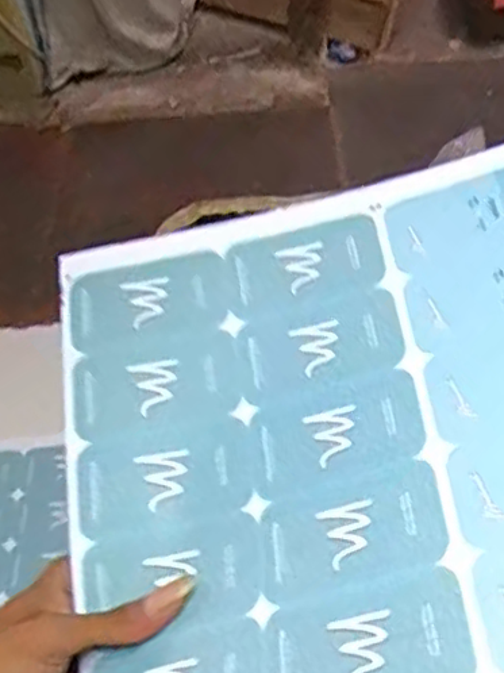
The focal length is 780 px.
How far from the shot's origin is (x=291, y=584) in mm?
370

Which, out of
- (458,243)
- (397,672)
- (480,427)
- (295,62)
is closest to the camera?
(397,672)

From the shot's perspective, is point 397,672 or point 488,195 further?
point 488,195

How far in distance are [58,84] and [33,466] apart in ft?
3.31

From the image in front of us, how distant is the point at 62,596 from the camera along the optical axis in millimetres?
405

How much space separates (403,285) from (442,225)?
44mm

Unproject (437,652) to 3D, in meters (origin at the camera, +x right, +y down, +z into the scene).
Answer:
(0.078, 0.133, 0.318)

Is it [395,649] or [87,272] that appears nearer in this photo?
[395,649]

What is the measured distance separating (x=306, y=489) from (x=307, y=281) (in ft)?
0.42

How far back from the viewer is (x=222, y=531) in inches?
15.91

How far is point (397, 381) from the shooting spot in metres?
0.41

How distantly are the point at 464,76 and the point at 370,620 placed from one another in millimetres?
1522

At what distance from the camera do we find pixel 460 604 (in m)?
0.33

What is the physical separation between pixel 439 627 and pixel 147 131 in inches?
51.57

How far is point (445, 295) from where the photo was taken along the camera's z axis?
1.379ft

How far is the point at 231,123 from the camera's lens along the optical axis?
5.004 ft

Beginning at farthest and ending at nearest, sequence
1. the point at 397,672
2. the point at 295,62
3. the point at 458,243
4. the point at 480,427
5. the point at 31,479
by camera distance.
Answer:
the point at 295,62 > the point at 31,479 > the point at 458,243 > the point at 480,427 > the point at 397,672

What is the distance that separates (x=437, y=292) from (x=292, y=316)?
0.279 ft

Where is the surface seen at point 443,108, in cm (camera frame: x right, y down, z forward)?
(42.3, -49.9, 167.8)

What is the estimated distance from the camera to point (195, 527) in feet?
1.35

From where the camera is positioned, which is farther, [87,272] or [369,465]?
[87,272]

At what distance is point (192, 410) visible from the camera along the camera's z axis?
44.2cm

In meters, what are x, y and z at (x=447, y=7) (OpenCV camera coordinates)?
(0.415, -0.694, 1.618)
